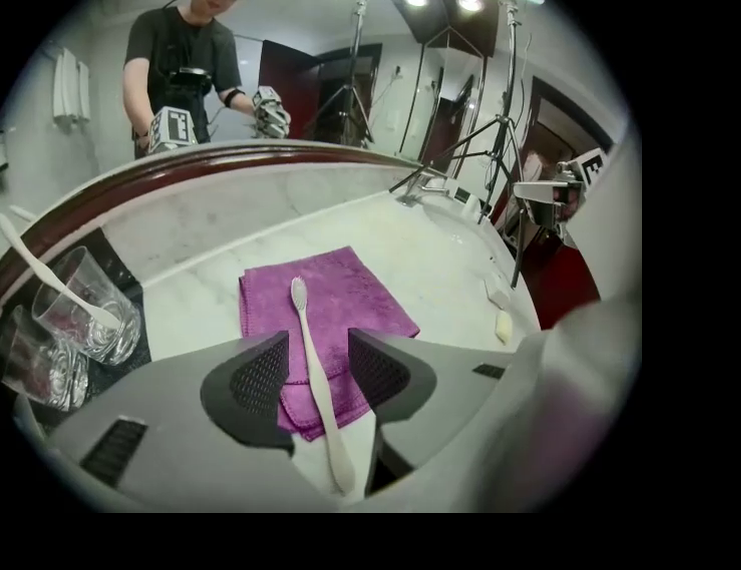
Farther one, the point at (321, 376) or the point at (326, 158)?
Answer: the point at (326, 158)
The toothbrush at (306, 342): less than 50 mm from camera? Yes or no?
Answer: no
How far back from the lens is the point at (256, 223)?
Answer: 219 mm
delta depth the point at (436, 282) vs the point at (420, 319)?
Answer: 51 mm
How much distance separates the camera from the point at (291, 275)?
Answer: 163 mm
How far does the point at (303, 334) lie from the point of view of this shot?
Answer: 117 mm
